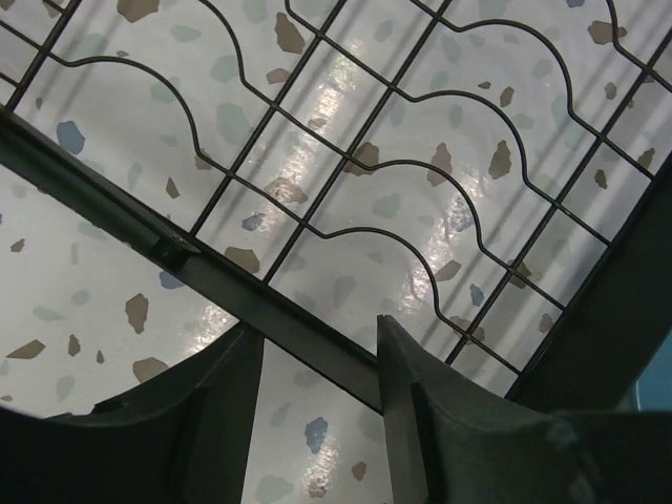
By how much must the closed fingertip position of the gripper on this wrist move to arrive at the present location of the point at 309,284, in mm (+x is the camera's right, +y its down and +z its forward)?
(-8, -10, 55)

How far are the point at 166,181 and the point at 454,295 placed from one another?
15.3cm

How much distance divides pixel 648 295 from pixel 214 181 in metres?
0.216

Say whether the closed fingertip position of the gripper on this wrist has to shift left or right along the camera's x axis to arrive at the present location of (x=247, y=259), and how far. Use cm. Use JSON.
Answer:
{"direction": "left", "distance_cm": 3.9}

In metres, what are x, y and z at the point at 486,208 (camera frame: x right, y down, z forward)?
(0.072, -0.024, 0.205)

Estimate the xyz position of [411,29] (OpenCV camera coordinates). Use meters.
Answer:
(0.033, -0.109, 0.196)

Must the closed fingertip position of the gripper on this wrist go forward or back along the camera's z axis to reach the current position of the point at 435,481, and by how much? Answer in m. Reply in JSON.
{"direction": "back", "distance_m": 0.085}

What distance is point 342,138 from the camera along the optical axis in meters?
0.199

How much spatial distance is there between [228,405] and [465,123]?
17.0cm

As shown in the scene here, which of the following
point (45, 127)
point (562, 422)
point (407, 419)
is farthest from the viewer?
point (45, 127)

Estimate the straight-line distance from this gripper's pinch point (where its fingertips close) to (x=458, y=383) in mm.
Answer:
71

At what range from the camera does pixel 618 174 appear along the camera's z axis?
20.7 cm

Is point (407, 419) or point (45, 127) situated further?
point (45, 127)

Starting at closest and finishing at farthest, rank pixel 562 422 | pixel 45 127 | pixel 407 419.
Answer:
pixel 562 422, pixel 407 419, pixel 45 127

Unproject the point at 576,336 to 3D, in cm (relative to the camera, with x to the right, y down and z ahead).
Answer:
(11.9, 4.1, 20.6)

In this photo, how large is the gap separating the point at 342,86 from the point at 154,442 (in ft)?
0.584

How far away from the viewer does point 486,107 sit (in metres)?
0.201

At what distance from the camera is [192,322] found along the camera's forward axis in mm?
202

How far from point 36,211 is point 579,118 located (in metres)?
0.270

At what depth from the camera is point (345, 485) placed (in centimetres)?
21.3

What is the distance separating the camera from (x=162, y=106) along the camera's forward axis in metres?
0.193

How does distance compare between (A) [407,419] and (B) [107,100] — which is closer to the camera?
(A) [407,419]

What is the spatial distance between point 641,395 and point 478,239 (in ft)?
0.390

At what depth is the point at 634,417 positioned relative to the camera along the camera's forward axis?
0.033 metres

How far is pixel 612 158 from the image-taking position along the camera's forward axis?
20.6 centimetres

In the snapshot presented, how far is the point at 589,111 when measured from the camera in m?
0.204

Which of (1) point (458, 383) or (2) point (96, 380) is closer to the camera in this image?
(1) point (458, 383)
